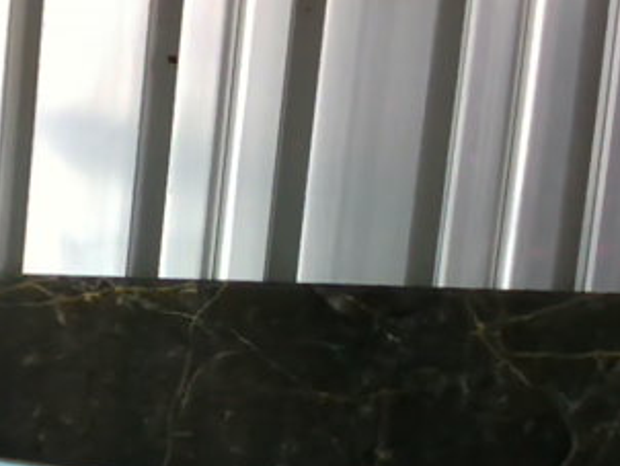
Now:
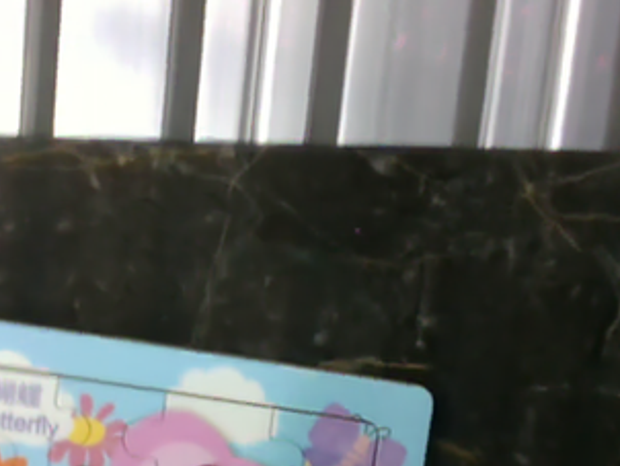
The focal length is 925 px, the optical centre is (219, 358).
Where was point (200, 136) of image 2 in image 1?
[163, 273]
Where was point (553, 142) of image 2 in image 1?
[503, 282]
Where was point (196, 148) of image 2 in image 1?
[159, 285]
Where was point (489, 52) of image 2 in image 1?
[438, 197]
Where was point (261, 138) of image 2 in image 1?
[222, 275]
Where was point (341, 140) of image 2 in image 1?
[300, 277]
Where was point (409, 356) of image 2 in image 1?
out of view
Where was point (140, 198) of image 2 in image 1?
[104, 334]
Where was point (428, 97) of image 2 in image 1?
[382, 236]
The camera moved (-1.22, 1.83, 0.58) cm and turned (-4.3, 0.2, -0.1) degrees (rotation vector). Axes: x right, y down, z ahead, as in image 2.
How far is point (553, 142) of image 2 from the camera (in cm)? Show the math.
In image 1: (503, 282)
Lens distortion: small
Corrected for the turn = (503, 282) rotated by (4.3, -0.2, 0.1) degrees = (502, 212)
Shift in y = 212 − 142 = 70 px
Pixels from centre = 212 − 358 = -146 px
Depth = (focal length × move down − pixels from centre × move ahead) ÷ shift = (925 × 1.83 − (-146) × 0.58) ÷ 70 = (1692.75 − (-84.68)) ÷ 70 = 1777.43 ÷ 70 = 25.4 cm
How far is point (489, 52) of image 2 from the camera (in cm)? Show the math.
In image 1: (438, 197)
Lens distortion: small
Corrected for the turn = (438, 197) rotated by (4.3, -0.2, 0.1) degrees = (438, 125)
Shift in y = 125 − 52 = 73 px
Pixels from centre = 125 − 358 = -233 px
Depth = (focal length × move down − pixels from centre × move ahead) ÷ shift = (925 × 1.83 − (-233) × 0.58) ÷ 73 = (1692.75 − (-135.14)) ÷ 73 = 1827.89 ÷ 73 = 25.0 cm
